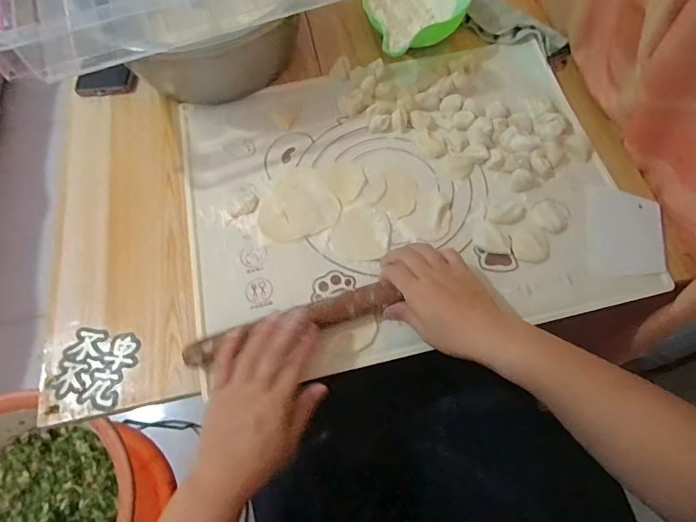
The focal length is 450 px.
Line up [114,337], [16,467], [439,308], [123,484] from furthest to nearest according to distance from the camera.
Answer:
1. [16,467]
2. [123,484]
3. [114,337]
4. [439,308]

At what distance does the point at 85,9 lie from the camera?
0.52m

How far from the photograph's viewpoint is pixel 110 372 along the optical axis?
465 millimetres

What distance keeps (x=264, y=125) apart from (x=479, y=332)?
38.5cm

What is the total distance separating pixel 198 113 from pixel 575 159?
0.49 metres

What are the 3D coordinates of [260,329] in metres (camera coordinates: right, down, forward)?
(-0.081, 0.063, 0.421)

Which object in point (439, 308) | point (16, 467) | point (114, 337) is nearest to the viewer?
point (439, 308)

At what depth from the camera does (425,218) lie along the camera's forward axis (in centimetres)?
52.1

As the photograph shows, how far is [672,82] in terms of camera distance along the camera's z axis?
42.5cm

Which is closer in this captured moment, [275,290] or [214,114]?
[275,290]

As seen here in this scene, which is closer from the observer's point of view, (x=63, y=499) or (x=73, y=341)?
(x=73, y=341)

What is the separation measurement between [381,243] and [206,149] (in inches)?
10.35

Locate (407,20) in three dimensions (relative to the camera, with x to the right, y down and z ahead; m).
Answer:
(0.087, -0.347, 0.646)

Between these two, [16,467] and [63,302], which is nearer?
[63,302]

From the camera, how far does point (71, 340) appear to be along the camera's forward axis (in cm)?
48.4

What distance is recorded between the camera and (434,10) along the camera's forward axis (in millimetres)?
645

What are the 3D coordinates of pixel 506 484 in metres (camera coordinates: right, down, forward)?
(0.162, 0.227, 0.455)

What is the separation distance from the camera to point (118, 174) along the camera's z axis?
58.0cm

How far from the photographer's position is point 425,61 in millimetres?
623

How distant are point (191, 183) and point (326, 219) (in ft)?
0.59

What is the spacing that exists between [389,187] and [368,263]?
0.10 meters

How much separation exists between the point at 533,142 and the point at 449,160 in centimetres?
10.4

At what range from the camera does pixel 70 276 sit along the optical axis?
514 mm
